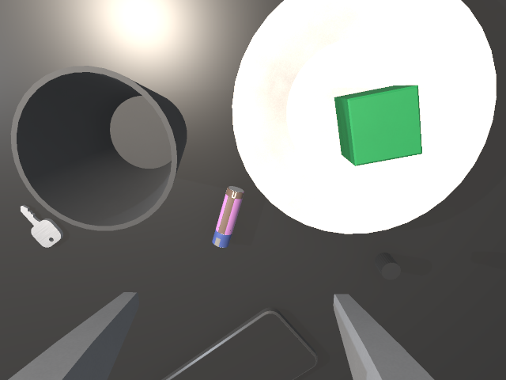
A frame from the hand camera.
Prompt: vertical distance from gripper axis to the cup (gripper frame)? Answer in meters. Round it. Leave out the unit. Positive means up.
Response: 0.06

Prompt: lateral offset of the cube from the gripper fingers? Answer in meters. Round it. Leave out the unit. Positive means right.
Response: 0.09

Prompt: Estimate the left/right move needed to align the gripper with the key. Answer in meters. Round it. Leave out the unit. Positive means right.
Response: -0.17

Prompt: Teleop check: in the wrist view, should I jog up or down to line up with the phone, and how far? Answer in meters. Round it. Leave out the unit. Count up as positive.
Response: -0.13

